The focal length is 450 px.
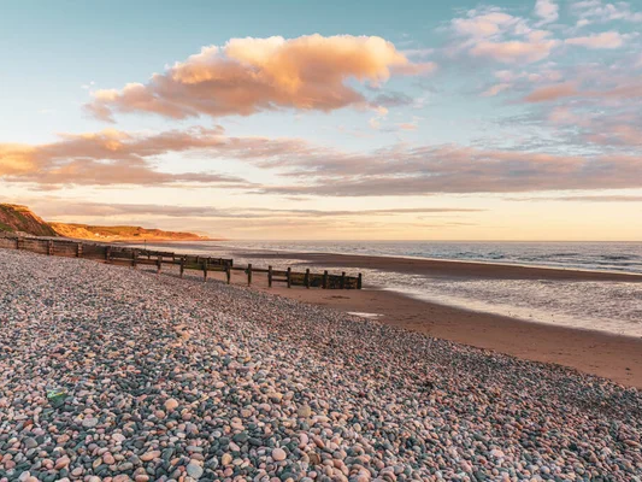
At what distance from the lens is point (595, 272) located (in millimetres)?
52523

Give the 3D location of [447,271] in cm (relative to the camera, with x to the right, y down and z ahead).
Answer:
(1437, 352, 5167)

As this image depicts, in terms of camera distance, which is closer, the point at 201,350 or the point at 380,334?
the point at 201,350

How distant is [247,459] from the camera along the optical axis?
18.6 ft

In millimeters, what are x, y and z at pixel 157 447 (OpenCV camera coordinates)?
(-2134, 2693, 5839)

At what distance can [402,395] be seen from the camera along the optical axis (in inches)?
384

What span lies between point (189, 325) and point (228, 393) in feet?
15.3

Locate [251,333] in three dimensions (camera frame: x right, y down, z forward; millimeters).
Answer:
(-2046, 2702, 13171)

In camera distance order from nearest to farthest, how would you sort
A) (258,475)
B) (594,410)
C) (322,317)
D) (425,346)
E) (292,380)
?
(258,475)
(292,380)
(594,410)
(425,346)
(322,317)

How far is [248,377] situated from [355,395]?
2.18m

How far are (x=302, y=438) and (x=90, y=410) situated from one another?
3276 millimetres

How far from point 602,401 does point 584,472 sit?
4813 millimetres

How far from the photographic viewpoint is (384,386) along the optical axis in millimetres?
10342

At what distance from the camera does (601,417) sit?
32.7 feet

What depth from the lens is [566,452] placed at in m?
7.86

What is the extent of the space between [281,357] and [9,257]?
74.9 ft

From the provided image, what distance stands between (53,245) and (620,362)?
1437 inches

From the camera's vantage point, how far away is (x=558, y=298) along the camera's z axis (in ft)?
104

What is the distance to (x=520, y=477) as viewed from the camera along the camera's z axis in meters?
6.59

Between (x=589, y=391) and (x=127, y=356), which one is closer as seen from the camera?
(x=127, y=356)

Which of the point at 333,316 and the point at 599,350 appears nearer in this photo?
the point at 599,350

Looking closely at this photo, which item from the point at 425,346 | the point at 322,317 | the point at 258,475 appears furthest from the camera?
the point at 322,317

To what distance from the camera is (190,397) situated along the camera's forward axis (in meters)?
7.30
